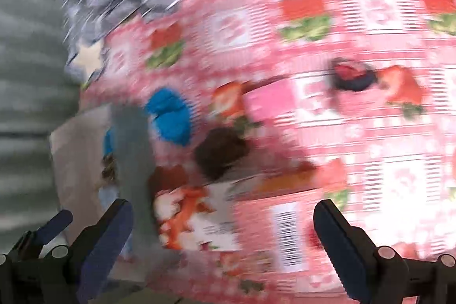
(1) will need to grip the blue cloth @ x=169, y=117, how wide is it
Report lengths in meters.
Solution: Around 0.092 m.
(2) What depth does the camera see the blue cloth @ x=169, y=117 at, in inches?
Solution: Around 13.4 in.
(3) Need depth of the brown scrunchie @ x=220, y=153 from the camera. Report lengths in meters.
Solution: Around 0.301 m.
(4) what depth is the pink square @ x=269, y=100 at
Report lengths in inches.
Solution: Around 12.7 in.
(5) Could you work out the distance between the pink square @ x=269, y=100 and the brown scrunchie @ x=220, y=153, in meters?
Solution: Around 0.097 m.
